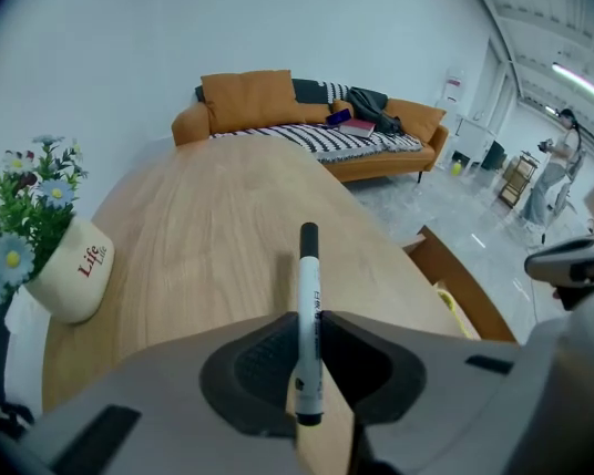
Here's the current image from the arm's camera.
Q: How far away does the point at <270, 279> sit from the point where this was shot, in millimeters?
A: 163 mm
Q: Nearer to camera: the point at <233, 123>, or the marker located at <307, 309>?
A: the marker located at <307, 309>
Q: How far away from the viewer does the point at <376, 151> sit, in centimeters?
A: 76.5 cm
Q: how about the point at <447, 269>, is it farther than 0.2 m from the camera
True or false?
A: true
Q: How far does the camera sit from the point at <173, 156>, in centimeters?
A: 37.8 cm
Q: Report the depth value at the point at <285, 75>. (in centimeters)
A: 74.6 cm
